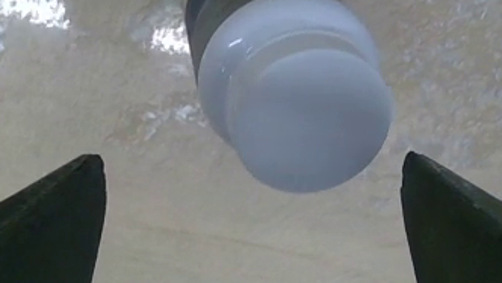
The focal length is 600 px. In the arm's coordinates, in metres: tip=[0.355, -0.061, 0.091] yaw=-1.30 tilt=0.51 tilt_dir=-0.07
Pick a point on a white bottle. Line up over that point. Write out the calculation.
White bottle: at (295, 94)
Spot straight below the gripper: (252, 167)
Offset right in the image ≈ 0.009 m
Offset up in the image ≈ 0.021 m
Image right, in the arm's axes = (cos(yaw), sin(yaw)) = (cos(-1.30), sin(-1.30)) = (0.267, -0.964)
Image up, in the arm's axes = (-sin(yaw), cos(yaw)) = (0.964, 0.267)
Move = offset right · image right + offset up · image up = 0.009 · (0.267, -0.964) + 0.021 · (0.964, 0.267) = (0.023, -0.003) m
Target = tip + move = (0.355, -0.061) + (0.023, -0.003) = (0.378, -0.064) m
Distance to move = √(0.023² + (-0.003)²) = 0.023 m
Already lined up (within 0.02 m)? 0.023 ≥ 0.02, so no
